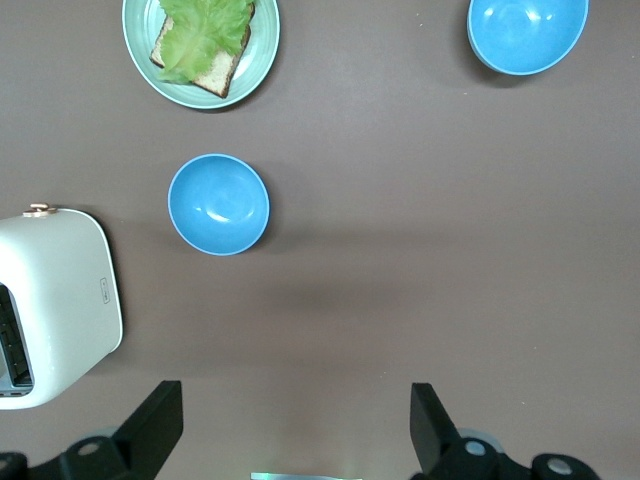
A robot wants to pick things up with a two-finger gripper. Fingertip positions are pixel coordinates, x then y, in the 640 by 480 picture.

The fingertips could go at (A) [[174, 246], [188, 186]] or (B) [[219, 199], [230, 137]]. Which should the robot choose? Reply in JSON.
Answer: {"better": "B", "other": "finger_hits_object"}

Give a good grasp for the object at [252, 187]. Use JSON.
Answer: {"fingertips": [[198, 151], [219, 193]]}

